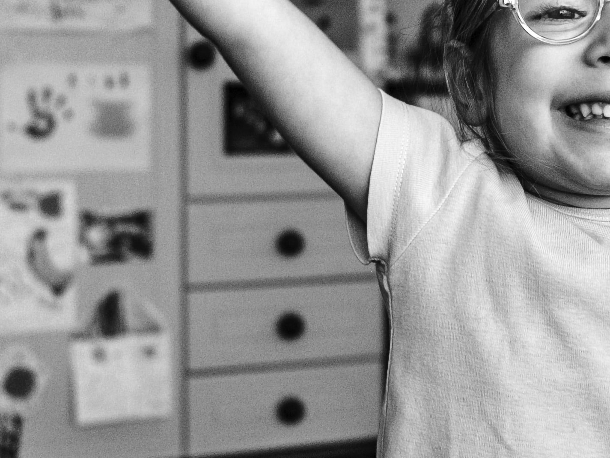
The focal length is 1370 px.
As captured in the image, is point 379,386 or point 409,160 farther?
point 379,386

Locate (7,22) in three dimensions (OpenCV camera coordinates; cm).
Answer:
(-58, -41, 271)

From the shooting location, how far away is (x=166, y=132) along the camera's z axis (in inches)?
111

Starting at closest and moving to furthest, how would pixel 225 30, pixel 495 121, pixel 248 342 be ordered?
pixel 225 30
pixel 495 121
pixel 248 342

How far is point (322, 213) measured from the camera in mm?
2941

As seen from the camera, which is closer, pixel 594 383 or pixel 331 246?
pixel 594 383

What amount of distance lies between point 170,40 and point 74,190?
0.36m

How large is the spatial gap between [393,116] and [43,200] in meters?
2.02

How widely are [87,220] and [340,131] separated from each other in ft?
6.72

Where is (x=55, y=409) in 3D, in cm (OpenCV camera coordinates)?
(-49, 35, 281)

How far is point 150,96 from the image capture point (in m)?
2.80

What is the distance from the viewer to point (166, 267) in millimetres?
2844

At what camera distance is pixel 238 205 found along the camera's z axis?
2883 millimetres

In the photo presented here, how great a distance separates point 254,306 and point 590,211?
2079 mm

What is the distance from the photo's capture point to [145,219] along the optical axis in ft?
9.26

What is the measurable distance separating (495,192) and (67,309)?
2.05m

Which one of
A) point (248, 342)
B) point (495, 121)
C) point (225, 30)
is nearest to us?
point (225, 30)

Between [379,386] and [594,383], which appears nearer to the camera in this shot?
[594,383]

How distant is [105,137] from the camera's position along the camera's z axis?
2.79m

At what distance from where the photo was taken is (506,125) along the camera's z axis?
0.84m

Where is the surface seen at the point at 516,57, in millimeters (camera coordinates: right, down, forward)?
(131, -106, 836)

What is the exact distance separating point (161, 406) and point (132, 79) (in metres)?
0.66

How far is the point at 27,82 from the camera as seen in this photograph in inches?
108
